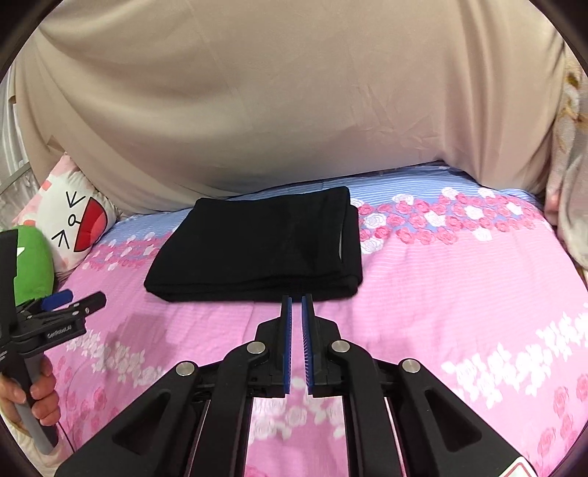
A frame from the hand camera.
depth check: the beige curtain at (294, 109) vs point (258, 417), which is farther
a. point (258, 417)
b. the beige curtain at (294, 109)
b. the beige curtain at (294, 109)

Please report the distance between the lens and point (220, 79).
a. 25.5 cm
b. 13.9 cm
a. 25.5 cm

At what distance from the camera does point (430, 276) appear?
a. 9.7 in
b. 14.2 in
a. 9.7 in

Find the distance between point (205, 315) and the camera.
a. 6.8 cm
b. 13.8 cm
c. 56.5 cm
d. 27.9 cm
d. 27.9 cm

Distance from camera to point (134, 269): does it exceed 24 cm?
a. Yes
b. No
a. Yes

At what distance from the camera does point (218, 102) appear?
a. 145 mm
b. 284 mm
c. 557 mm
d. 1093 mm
b. 284 mm

